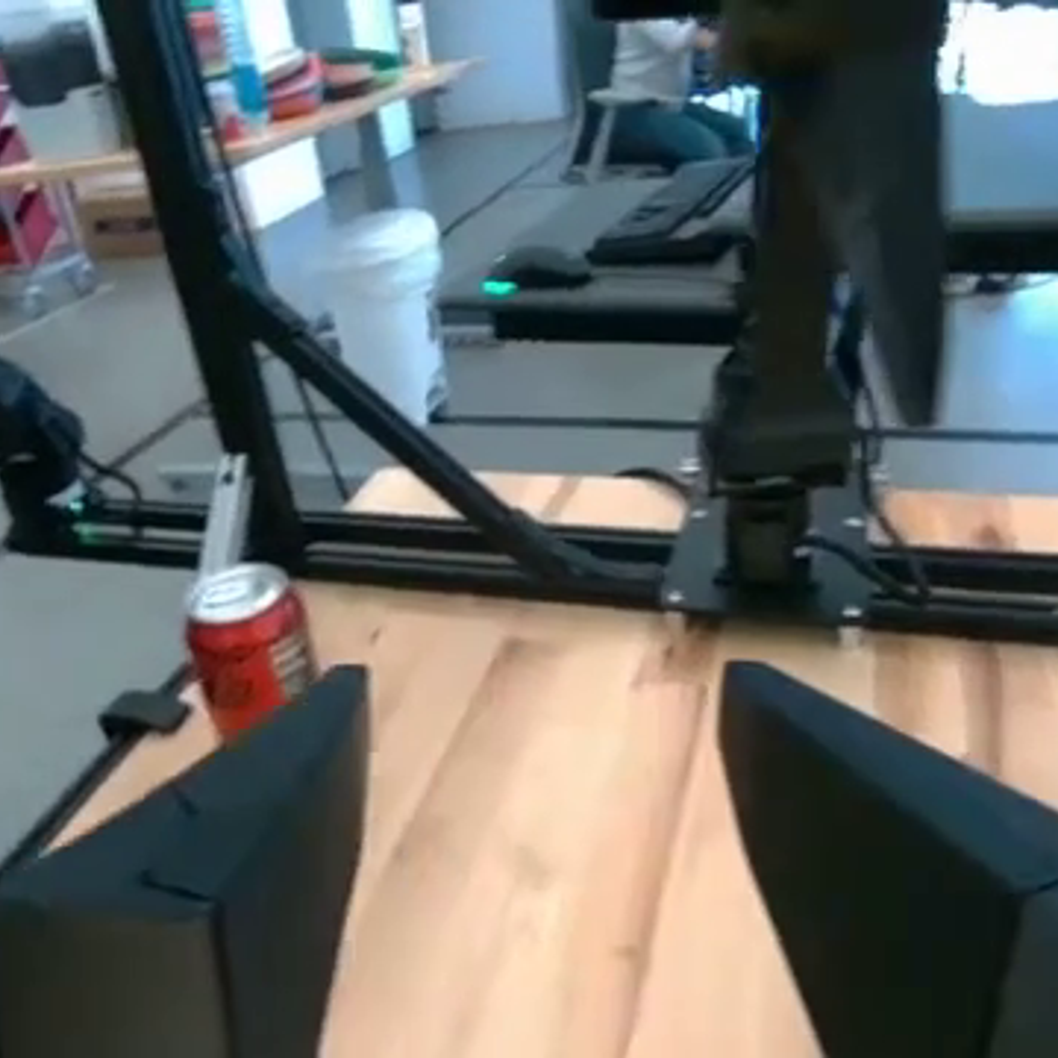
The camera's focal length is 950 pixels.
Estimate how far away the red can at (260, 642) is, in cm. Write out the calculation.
Real size ≈ 6.0 cm
Endpoints: (196, 664), (307, 627)
Apparent size = sqrt((307 - 196)^2 + (664 - 627)^2) = 117 px
Distance = focal length * real size / apparent size = 950 * 6.0 / 117 = 48.7 cm
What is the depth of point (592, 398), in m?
3.080
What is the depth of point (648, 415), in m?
2.891
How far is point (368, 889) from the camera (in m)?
0.476
